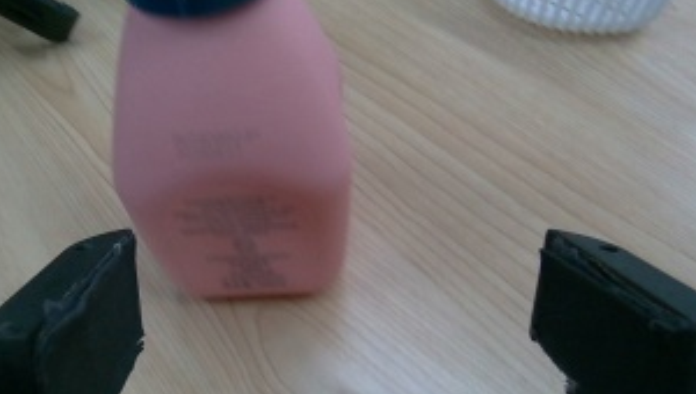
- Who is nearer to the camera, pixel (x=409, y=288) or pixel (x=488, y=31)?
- Pixel (x=409, y=288).
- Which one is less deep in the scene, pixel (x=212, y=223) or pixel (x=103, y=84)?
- Pixel (x=212, y=223).
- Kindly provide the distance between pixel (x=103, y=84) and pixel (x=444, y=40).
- Approx. 18.8 cm.
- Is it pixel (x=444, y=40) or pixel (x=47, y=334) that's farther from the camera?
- Pixel (x=444, y=40).
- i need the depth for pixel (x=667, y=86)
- Approx. 26.5 cm.
